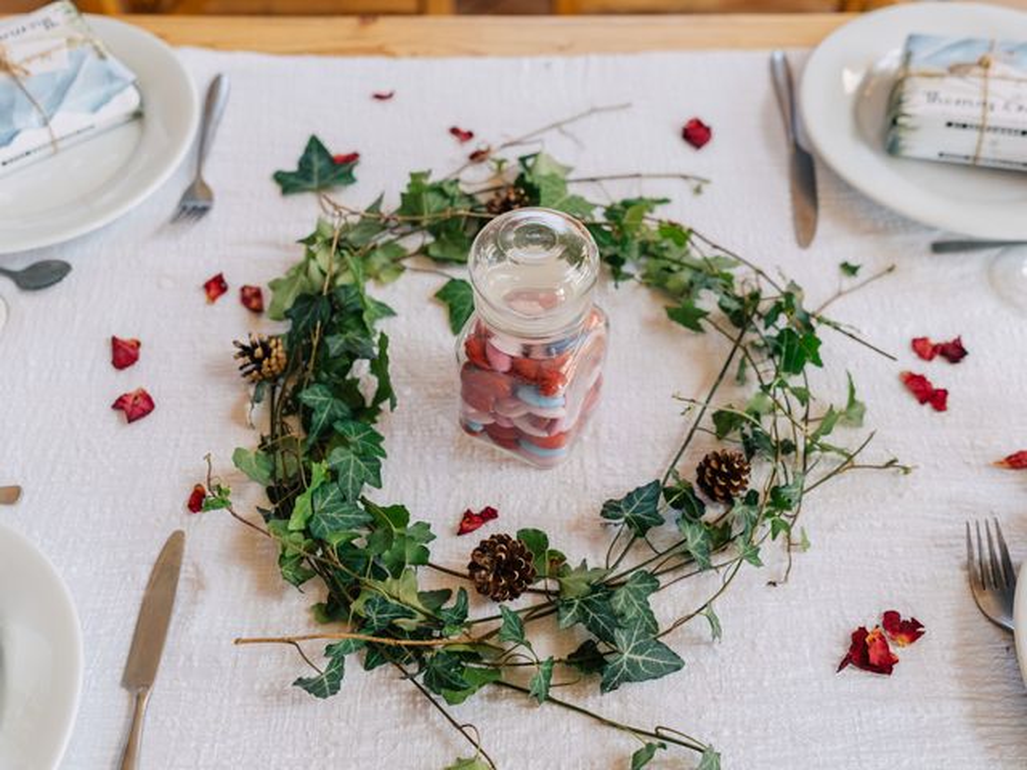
[INFO] measured depth of the pine cone at (501, 568): 86.7 cm
[INFO] measured depth of the glass jar at (531, 334): 86.4 cm
[INFO] measured depth of the spot at (681, 289): 102.4 cm
